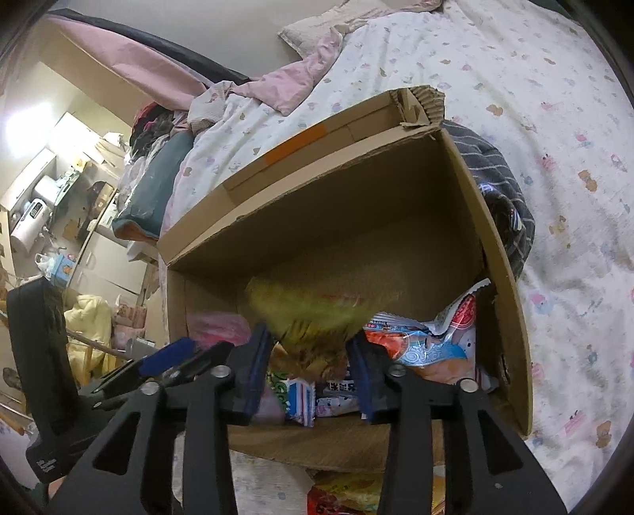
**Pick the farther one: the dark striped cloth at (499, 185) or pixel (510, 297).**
The dark striped cloth at (499, 185)

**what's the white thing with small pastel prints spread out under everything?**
a patterned bed sheet

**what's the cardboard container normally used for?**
It's normally used for storing or shipping things.

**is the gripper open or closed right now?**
The jaws are partly open, with a gap between the two fingertips.

